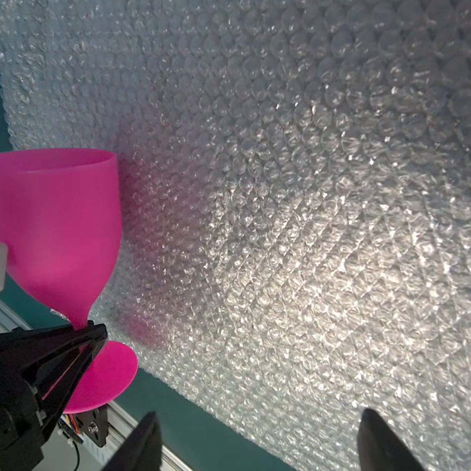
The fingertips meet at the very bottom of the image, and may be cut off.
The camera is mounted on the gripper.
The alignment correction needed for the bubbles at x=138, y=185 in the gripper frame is 8.2 cm to the left and 2.4 cm up.
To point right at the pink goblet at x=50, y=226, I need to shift 11.5 cm to the left and 1.8 cm up.
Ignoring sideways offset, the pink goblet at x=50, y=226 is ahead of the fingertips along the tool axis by 11.0 cm.
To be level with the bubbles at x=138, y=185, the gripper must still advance 17.0 cm.
